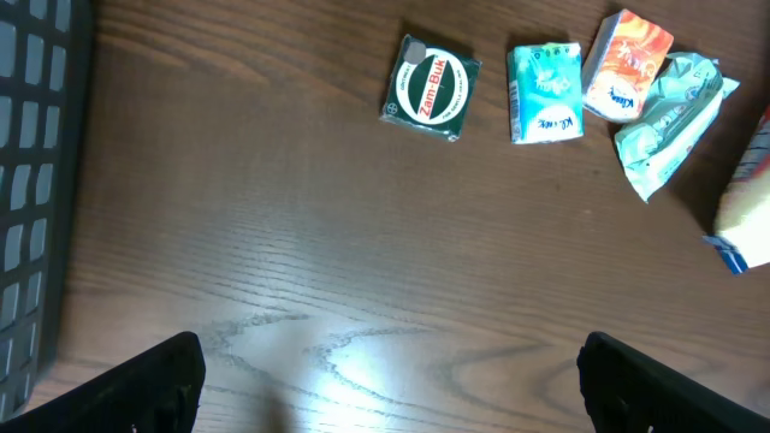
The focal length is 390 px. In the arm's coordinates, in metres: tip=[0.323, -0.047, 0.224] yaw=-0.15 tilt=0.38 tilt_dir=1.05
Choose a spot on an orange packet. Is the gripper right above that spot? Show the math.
Orange packet: at (629, 49)
Where the gripper would land: (345, 227)
Gap right in the picture ≈ 0.221 m
Gap up in the picture ≈ 0.146 m
Picture right, in the arm's axes = (cos(yaw), sin(yaw)) = (cos(-0.15), sin(-0.15)) = (0.989, -0.149)
Picture up, in the arm's axes = (-sin(yaw), cos(yaw)) = (0.149, 0.989)
Move = gap right * picture right + gap up * picture up = 0.221 * (0.989, -0.149) + 0.146 * (0.149, 0.989) = (0.240, 0.111) m
New position = tip + move = (0.323, -0.047) + (0.240, 0.111) = (0.563, 0.064) m
Length of the move = sqrt(0.240^2 + 0.111^2) = 0.264 m
Lined up (within 0.02 m)? 0.264 >= 0.02, so no
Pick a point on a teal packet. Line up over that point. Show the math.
Teal packet: at (544, 65)
Where the gripper would land: (345, 227)
Gap right in the picture ≈ 0.150 m
Gap up in the picture ≈ 0.130 m
Picture right, in the arm's axes = (cos(yaw), sin(yaw)) = (cos(-0.15), sin(-0.15)) = (0.989, -0.149)
Picture up, in the arm's axes = (-sin(yaw), cos(yaw)) = (0.149, 0.989)
Move = gap right * picture right + gap up * picture up = 0.150 * (0.989, -0.149) + 0.130 * (0.149, 0.989) = (0.168, 0.106) m
New position = tip + move = (0.323, -0.047) + (0.168, 0.106) = (0.491, 0.059) m
Length of the move = sqrt(0.168^2 + 0.106^2) = 0.199 m
Already lined up (within 0.02 m)? 0.199 >= 0.02, so no
